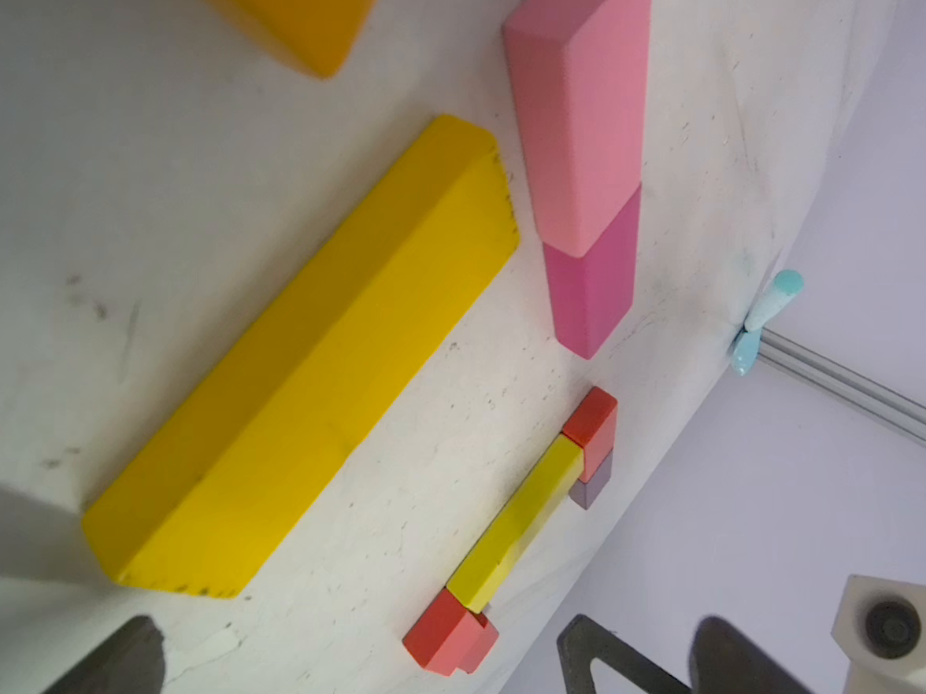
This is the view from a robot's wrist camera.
Input: depth of the long yellow block at (309, 364)
Output: The depth is 3.3 in.
Input: how long the long yellow block at (309, 364) in real life
Output: My estimate is 3.5 in.
